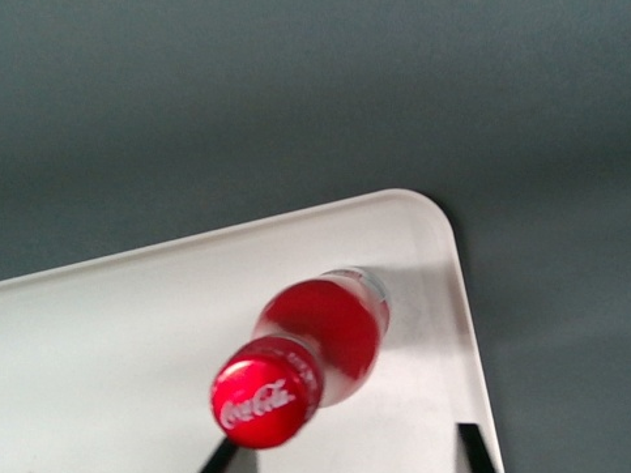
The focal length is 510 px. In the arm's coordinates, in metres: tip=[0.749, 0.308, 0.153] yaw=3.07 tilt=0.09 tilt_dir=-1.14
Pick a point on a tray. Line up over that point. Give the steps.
Tray: at (88, 352)
Where the gripper would land: (377, 346)
Error right in the picture ≈ -0.184 m
Error up in the picture ≈ -0.001 m
Picture right, in the arm's axes = (cos(yaw), sin(yaw)) = (cos(3.07), sin(3.07)) = (-0.997, 0.072)
Picture up, in the arm's axes = (-sin(yaw), cos(yaw)) = (-0.072, -0.997)
Move = error right × picture right + error up × picture up = -0.184 × (-0.997, 0.072) + (-0.001) × (-0.072, -0.997) = (0.184, -0.012) m
New position = tip + move = (0.749, 0.308) + (0.184, -0.012) = (0.933, 0.296) m
Distance to move = √(0.184² + (-0.012)²) = 0.184 m
Already lined up (within 0.02 m)? 0.184 ≥ 0.02, so no
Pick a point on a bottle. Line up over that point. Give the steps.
Bottle: at (310, 342)
Where the gripper would land: (377, 346)
Error right in the picture ≈ -0.009 m
Error up in the picture ≈ 0.033 m
Picture right, in the arm's axes = (cos(yaw), sin(yaw)) = (cos(3.07), sin(3.07)) = (-0.997, 0.072)
Picture up, in the arm's axes = (-sin(yaw), cos(yaw)) = (-0.072, -0.997)
Move = error right × picture right + error up × picture up = -0.009 × (-0.997, 0.072) + 0.033 × (-0.072, -0.997) = (0.007, -0.034) m
New position = tip + move = (0.749, 0.308) + (0.007, -0.034) = (0.756, 0.274) m
Distance to move = √(0.007² + (-0.034)²) = 0.035 m
Already lined up (within 0.02 m)? 0.035 ≥ 0.02, so no
